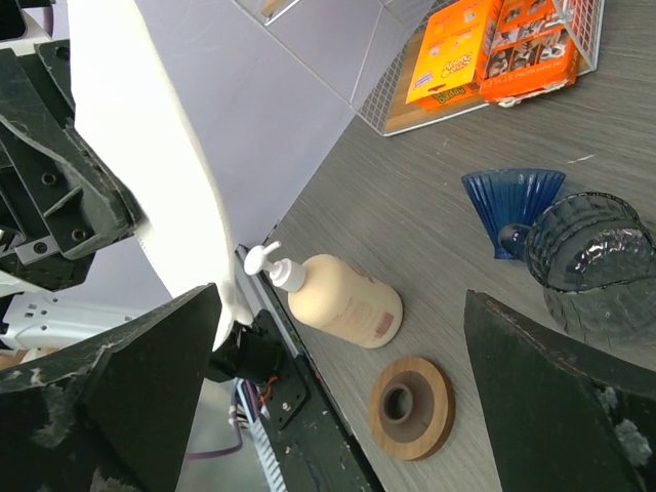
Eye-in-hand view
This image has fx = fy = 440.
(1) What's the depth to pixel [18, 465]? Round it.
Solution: 6 centimetres
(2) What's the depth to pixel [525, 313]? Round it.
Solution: 40 centimetres
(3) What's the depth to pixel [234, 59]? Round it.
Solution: 72 centimetres
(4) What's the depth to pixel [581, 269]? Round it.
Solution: 36 centimetres
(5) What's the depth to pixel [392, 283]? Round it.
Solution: 54 centimetres
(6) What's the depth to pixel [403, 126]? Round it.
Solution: 64 centimetres
